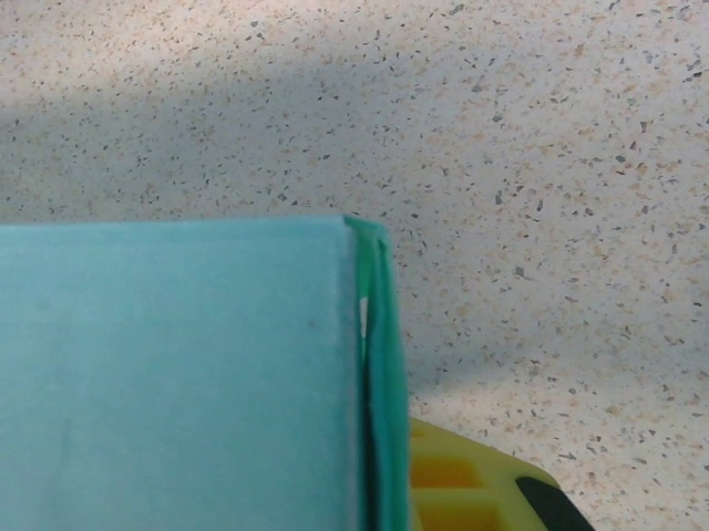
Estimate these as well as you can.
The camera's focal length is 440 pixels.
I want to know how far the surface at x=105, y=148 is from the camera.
It's 9.7 inches away.
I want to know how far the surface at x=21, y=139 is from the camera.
It's 10.6 inches away.
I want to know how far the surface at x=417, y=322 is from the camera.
It's 7.0 inches away.
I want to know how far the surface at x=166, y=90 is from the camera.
It's 9.6 inches away.
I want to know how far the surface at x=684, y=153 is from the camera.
It's 6.4 inches away.
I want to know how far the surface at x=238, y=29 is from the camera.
It's 9.4 inches away.
